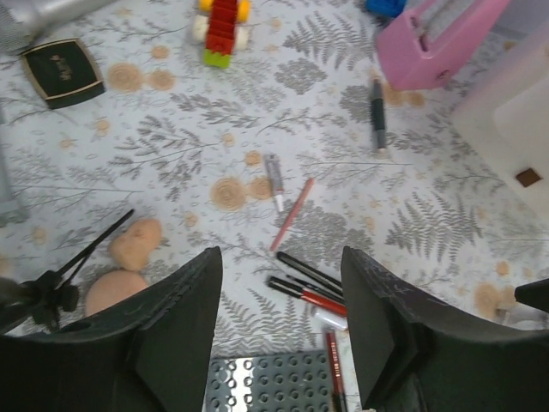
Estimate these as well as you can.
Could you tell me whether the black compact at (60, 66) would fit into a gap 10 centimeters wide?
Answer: yep
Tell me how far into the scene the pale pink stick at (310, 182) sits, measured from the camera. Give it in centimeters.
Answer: ~45.9 centimeters
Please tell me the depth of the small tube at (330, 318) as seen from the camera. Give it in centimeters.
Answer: ~41.3 centimeters
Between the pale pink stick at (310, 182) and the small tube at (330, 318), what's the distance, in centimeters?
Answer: ~16.3 centimeters
